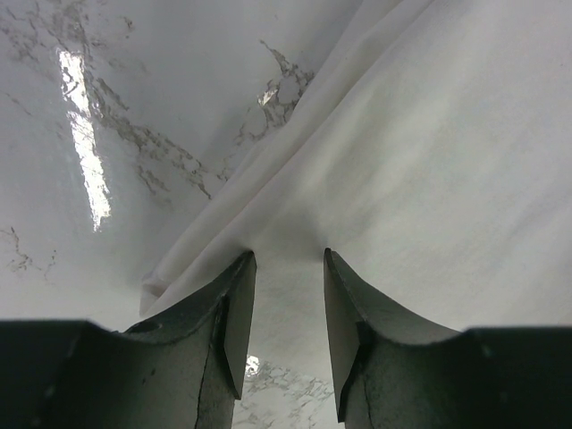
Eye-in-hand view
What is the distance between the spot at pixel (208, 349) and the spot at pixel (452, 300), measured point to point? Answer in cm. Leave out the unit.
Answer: 17.1
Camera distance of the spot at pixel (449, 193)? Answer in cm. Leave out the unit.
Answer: 15.9
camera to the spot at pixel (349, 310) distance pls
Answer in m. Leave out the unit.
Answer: 0.086
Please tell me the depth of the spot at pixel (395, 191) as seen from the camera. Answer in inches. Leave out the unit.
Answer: 5.9
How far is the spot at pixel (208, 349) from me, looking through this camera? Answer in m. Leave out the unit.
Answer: 0.067
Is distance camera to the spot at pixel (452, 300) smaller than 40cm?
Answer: yes
